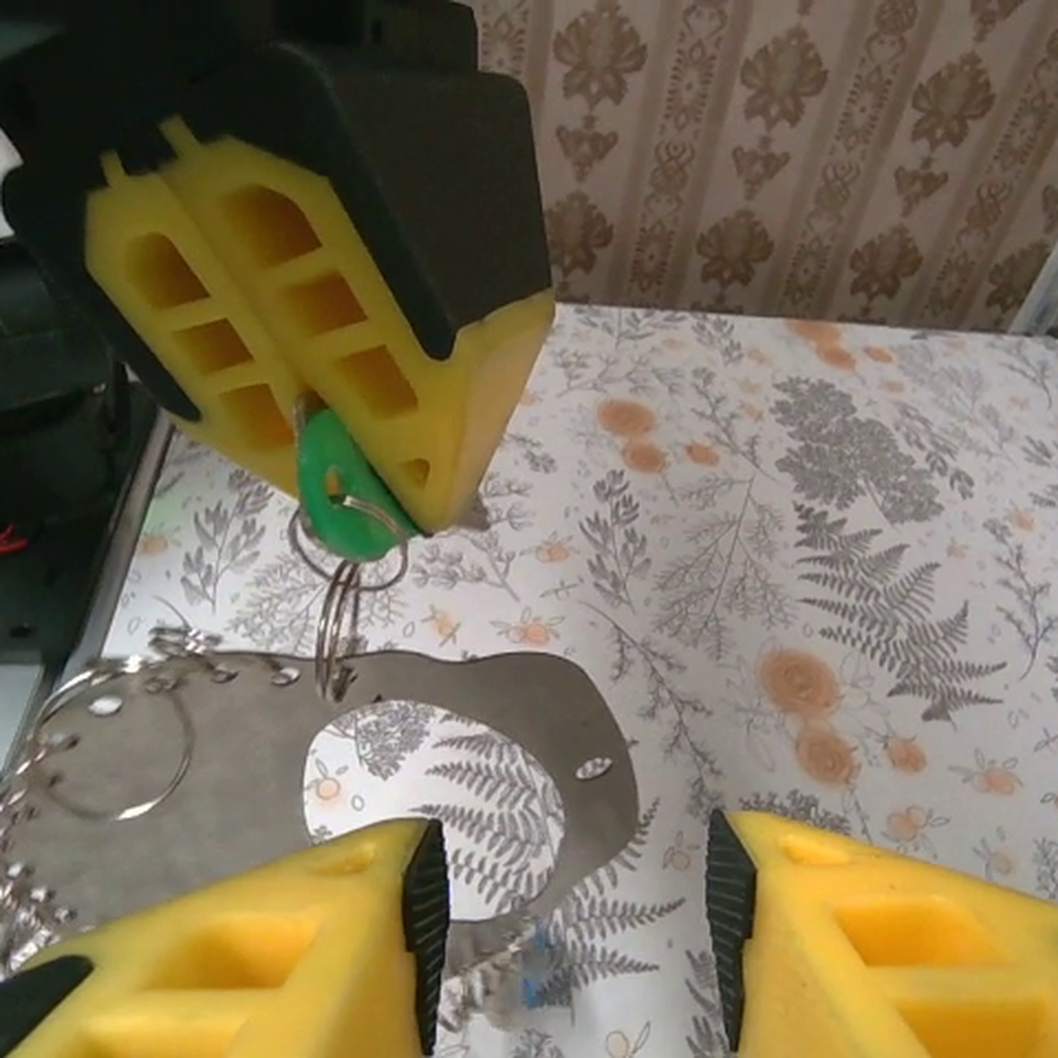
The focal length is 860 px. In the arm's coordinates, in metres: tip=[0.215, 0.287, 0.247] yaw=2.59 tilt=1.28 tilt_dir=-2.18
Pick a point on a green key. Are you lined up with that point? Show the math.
Green key: at (347, 512)
Going straight down, the gripper lands: below the image
Gap right in the image ≈ -0.033 m
Gap up in the image ≈ 0.043 m
Image right, in the arm's axes = (cos(yaw), sin(yaw)) = (cos(2.59), sin(2.59)) = (-0.852, 0.524)
Image up, in the arm's axes = (-sin(yaw), cos(yaw)) = (-0.524, -0.852)
Move = gap right * image right + gap up * image up = -0.033 * (-0.852, 0.524) + 0.043 * (-0.524, -0.852) = (0.006, -0.054) m
Target = tip + move = (0.215, 0.287) + (0.006, -0.054) = (0.221, 0.233) m
Distance to move = sqrt(0.006^2 + (-0.054)^2) = 0.054 m
Lined up (within 0.02 m)? 0.054 >= 0.02, so no
